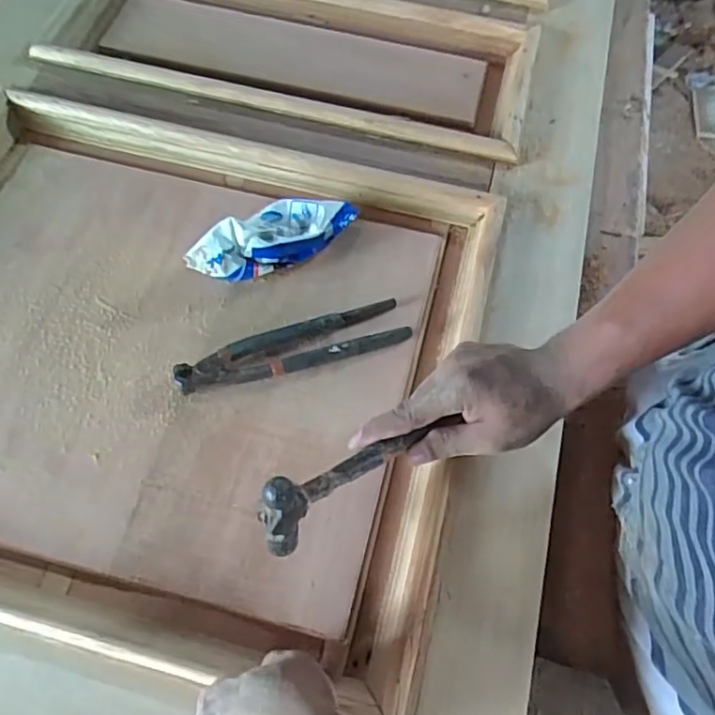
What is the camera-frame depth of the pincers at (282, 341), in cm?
57.0
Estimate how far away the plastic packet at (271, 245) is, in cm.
60.7
